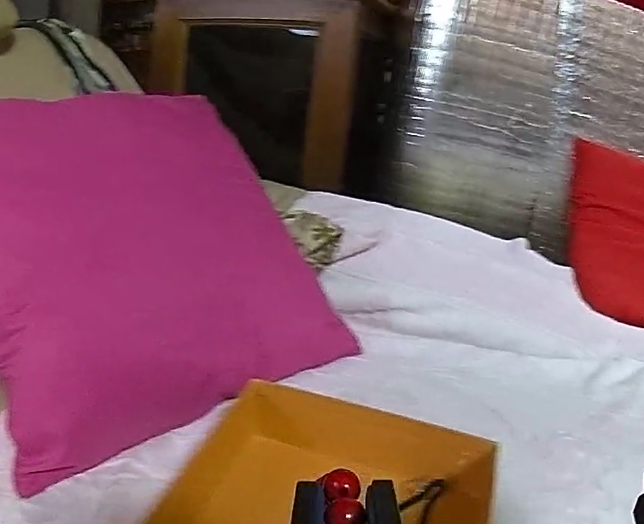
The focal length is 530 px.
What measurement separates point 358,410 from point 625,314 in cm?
67.9

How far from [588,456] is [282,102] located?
2.591 ft

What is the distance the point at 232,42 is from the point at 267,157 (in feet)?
0.79

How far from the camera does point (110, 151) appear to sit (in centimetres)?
45.8

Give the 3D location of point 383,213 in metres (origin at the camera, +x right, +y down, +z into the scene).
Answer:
(0.095, -0.077, 0.811)

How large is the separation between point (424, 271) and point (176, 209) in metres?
0.36

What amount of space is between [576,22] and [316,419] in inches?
37.97

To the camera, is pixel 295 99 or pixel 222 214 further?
pixel 295 99

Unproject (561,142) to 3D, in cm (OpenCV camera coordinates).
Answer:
(49.9, -27.1, 101.7)

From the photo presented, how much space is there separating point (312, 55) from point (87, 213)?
0.62 metres

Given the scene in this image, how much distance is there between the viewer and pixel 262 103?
0.98 metres

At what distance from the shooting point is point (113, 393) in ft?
1.23

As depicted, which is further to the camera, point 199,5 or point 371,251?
point 199,5

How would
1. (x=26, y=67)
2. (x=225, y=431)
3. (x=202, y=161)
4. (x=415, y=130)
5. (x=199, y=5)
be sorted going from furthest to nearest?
(x=415, y=130) > (x=199, y=5) > (x=26, y=67) > (x=202, y=161) > (x=225, y=431)

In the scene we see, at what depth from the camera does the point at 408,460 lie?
1.247 ft

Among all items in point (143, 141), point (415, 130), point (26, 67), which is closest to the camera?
point (143, 141)

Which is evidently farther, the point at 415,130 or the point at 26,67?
the point at 415,130

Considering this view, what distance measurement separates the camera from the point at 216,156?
562 millimetres

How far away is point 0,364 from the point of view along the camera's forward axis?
1.165 feet

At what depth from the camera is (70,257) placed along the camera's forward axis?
38.6 centimetres

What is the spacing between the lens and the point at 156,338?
409mm

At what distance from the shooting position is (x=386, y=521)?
3.53 inches

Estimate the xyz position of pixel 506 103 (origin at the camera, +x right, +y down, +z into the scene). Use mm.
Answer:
(380, -347, 1027)
